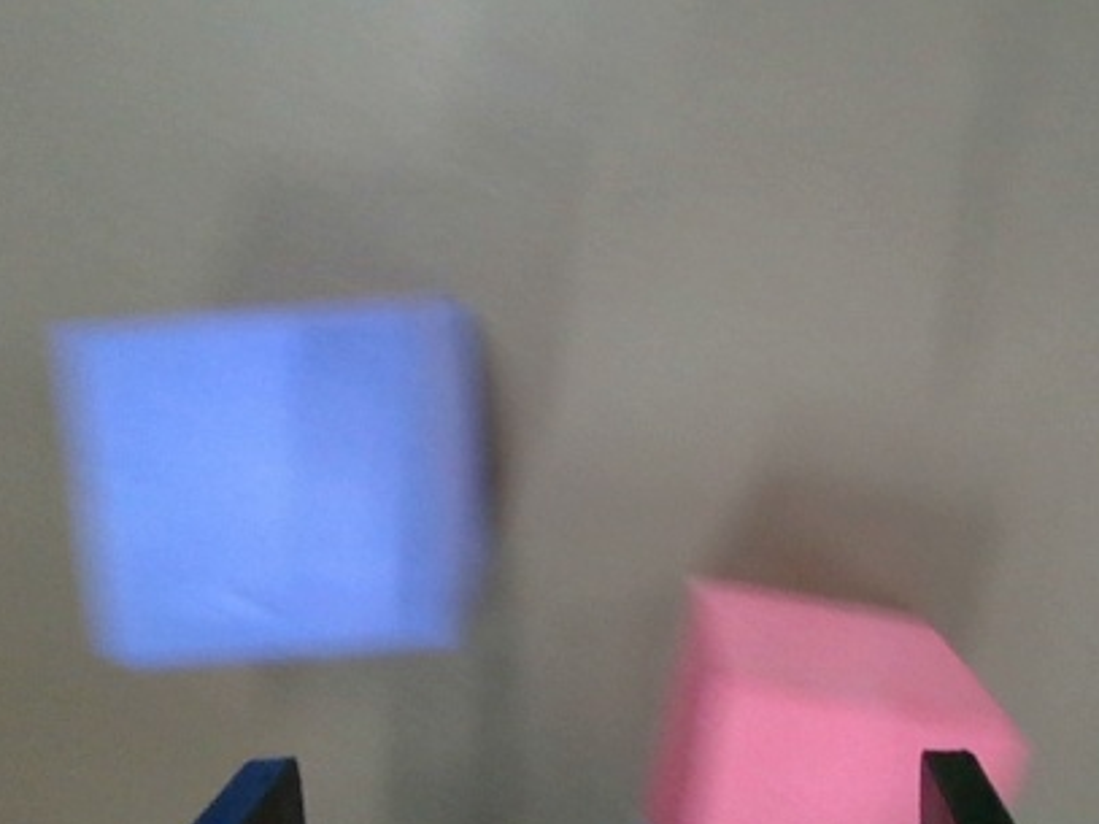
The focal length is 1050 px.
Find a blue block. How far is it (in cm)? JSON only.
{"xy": [282, 468], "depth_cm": 17.7}
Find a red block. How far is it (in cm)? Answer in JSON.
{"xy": [811, 703], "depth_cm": 18.9}
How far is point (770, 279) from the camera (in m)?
0.243
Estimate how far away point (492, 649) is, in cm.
24.7
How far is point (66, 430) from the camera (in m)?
0.236
